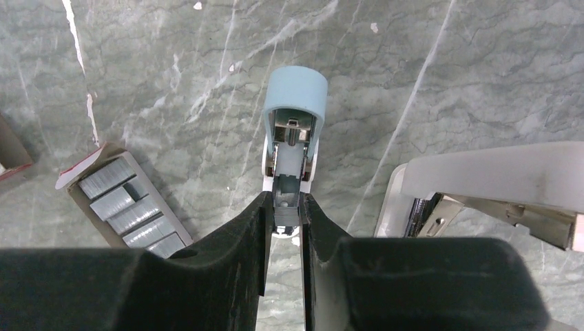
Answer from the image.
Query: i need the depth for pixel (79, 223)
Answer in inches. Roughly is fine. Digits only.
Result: 7
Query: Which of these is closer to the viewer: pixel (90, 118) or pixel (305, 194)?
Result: pixel (305, 194)
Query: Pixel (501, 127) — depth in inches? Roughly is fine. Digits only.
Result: 7
